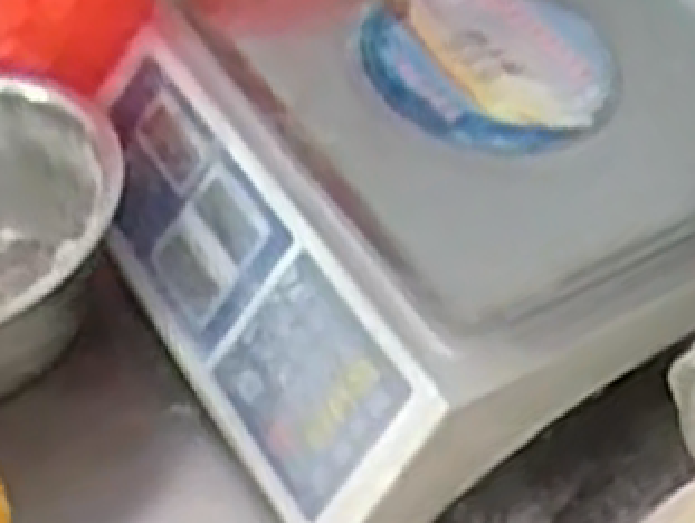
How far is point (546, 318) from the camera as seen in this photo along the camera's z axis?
74.9 cm

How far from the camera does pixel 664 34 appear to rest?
0.825 meters

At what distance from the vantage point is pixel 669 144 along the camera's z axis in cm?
78.1

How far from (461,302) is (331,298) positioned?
66mm

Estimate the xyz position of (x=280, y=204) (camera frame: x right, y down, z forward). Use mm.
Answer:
(-31, -26, 829)

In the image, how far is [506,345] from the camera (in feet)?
2.453

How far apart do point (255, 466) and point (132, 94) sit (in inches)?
8.74

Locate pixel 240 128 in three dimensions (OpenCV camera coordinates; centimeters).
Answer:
(-5.2, -6.5, 87.0)

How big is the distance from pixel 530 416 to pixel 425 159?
0.130 m

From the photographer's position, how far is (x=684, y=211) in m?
0.766

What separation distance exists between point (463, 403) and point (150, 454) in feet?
0.731

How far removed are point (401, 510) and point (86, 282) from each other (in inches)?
9.03

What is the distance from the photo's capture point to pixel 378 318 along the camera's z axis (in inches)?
30.12

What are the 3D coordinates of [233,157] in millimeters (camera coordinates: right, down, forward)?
(-55, -51, 872)

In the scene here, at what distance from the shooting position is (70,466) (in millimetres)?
912

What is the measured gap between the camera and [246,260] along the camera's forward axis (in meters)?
0.841

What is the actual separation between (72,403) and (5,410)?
33 millimetres

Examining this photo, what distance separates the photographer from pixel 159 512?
899mm
